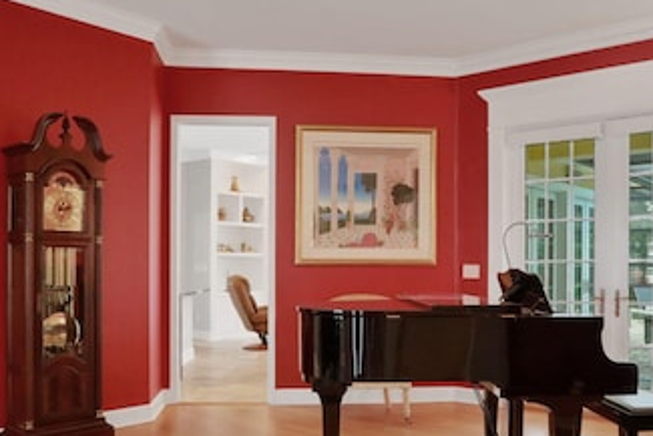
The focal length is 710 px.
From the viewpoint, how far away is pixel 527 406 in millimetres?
5273

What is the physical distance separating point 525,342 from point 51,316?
2887 mm

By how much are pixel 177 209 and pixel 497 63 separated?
9.24 ft

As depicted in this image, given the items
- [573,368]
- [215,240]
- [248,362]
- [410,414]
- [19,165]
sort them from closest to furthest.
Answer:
1. [573,368]
2. [19,165]
3. [410,414]
4. [248,362]
5. [215,240]

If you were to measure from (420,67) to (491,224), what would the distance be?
1433 millimetres

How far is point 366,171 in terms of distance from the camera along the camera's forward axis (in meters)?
5.83

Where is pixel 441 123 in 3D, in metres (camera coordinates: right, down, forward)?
(0.97, -0.78, 5.90)

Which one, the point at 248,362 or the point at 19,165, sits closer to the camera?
the point at 19,165

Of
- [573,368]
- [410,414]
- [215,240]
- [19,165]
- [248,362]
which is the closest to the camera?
[573,368]

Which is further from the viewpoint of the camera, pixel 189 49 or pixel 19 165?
pixel 189 49

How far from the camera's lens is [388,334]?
122 inches

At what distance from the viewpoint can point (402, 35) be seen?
5326 mm

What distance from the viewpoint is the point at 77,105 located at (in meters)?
4.85

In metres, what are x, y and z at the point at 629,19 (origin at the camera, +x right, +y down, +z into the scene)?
(2.11, -1.38, 4.84)

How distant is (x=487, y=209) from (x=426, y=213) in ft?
1.63

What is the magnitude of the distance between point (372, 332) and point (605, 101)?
3.06 metres

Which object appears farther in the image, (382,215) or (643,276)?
(382,215)

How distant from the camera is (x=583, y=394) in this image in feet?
9.40

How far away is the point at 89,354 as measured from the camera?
4.44 meters

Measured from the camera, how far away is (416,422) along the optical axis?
4.96 meters

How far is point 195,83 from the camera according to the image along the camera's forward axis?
5.85 metres

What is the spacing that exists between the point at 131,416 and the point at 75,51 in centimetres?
249

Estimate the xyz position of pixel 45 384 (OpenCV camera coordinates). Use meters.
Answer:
(-1.65, 0.99, 4.26)
